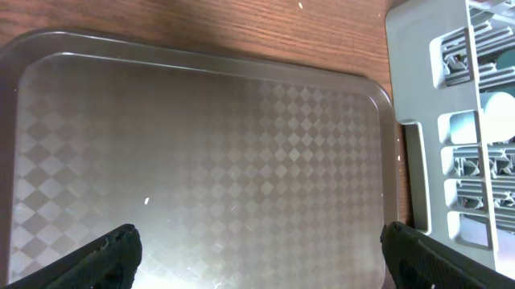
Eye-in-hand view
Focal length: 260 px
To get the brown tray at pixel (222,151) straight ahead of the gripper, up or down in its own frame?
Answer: down
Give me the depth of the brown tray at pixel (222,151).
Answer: ~262 mm
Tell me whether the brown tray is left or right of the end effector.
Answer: left
